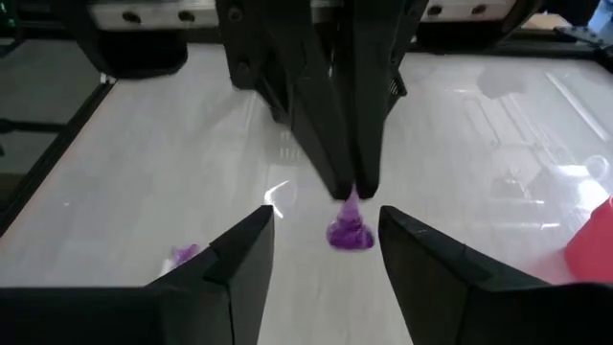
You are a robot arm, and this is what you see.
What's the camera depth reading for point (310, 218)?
28.2 cm
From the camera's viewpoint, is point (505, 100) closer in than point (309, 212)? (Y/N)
N
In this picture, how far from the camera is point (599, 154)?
35.3 cm
